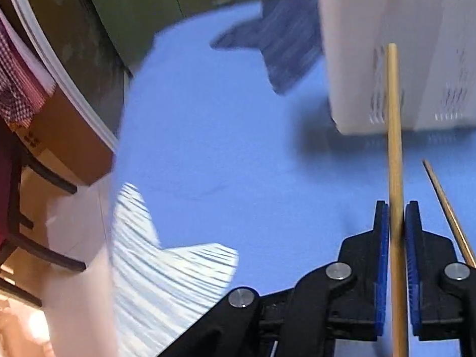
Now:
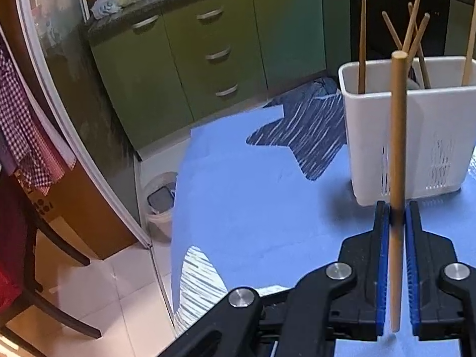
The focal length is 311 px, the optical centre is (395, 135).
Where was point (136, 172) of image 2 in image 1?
[125, 89]
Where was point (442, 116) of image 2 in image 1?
[475, 10]
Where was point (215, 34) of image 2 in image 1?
out of view
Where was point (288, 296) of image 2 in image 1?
on the gripper
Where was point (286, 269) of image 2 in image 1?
[231, 221]
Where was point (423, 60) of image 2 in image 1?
out of view
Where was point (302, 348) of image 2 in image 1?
on the gripper
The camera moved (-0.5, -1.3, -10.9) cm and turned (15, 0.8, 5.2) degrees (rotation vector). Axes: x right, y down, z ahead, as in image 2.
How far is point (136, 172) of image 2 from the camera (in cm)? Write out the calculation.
In image 1: (125, 89)
Lens distortion: too large to triangulate
Estimated depth ≈ 117.8 cm
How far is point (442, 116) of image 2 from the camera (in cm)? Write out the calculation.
In image 1: (475, 10)
Lens distortion: too large to triangulate
Estimated depth ≈ 28.9 cm
